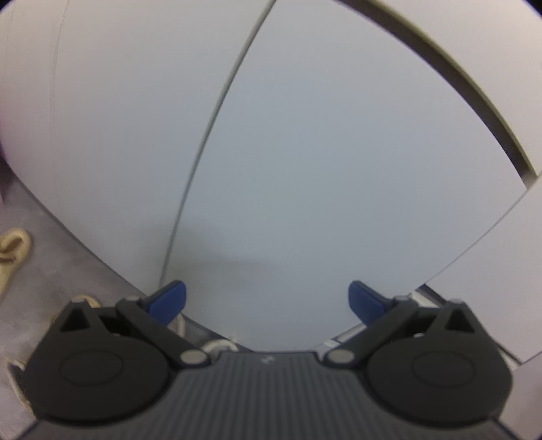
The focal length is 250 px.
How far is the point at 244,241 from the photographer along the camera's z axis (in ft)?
1.203

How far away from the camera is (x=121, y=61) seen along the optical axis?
23.6cm

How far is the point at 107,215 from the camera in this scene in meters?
0.430

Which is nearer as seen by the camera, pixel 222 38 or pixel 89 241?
pixel 222 38

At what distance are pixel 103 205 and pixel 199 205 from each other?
238mm

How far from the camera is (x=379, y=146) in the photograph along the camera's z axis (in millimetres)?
236

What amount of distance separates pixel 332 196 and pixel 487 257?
0.257 metres

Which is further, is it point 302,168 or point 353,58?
point 302,168

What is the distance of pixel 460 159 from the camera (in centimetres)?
21.2

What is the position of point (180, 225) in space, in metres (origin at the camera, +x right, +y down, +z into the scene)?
(-0.147, 0.000, 0.384)

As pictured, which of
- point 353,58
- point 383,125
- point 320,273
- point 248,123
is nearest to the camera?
point 353,58

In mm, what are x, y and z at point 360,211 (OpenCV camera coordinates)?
(103, -17, 287)

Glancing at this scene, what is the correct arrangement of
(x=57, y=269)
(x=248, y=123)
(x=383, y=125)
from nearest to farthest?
1. (x=383, y=125)
2. (x=248, y=123)
3. (x=57, y=269)

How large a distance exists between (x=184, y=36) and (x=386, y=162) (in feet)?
0.852

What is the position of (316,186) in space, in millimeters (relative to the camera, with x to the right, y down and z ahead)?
(49, -45, 283)

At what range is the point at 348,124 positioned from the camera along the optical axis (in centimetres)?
23.2

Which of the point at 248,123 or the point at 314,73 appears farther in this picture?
the point at 248,123

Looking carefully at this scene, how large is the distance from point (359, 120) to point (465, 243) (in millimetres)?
218

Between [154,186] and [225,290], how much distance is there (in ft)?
0.758

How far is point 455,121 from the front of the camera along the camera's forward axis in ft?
0.629

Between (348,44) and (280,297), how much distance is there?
38.6cm

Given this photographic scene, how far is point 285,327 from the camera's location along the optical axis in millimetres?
488

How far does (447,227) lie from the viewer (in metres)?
0.263
